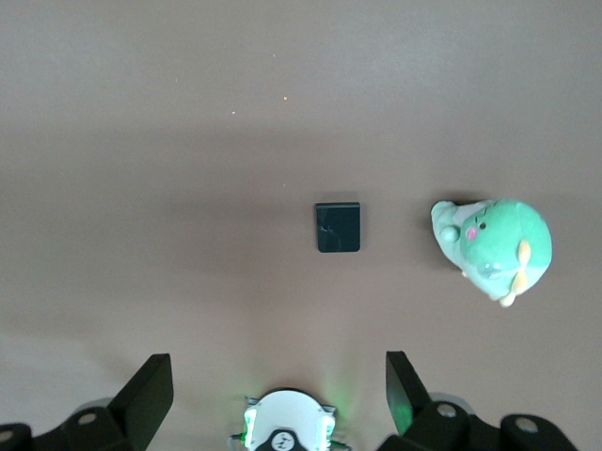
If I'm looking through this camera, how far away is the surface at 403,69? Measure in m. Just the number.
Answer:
0.522
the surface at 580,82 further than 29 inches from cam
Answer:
No
